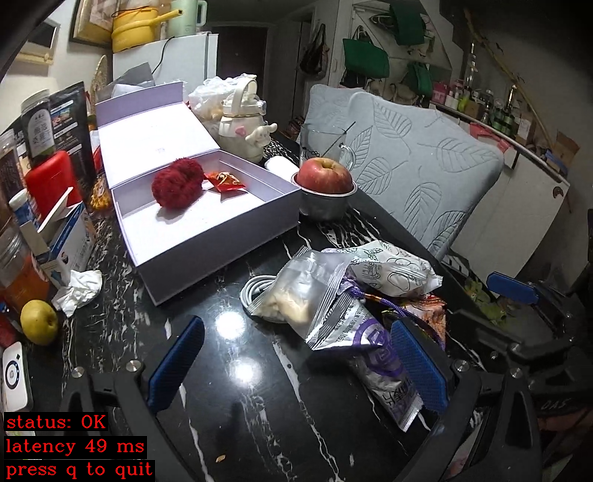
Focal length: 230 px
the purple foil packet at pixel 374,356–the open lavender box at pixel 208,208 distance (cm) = 30.7
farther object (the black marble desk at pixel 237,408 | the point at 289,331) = point at 289,331
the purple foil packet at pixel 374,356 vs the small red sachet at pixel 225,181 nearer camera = purple foil packet
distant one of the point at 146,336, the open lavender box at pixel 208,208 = open lavender box at pixel 208,208
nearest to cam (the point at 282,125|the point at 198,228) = point at 198,228
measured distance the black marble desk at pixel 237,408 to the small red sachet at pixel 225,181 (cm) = 32.1
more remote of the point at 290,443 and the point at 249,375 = point at 249,375
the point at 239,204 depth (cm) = 34.9
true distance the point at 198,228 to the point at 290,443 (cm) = 27.8
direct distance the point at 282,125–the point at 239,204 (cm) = 329.4
